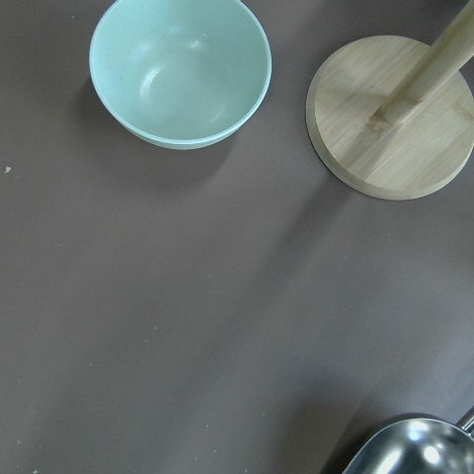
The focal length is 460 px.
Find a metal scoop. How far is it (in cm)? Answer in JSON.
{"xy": [419, 450], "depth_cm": 32.8}
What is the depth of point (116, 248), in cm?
36.2
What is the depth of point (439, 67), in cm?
30.7
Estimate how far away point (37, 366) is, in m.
0.341
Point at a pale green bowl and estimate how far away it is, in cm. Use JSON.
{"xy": [181, 70], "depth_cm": 38.7}
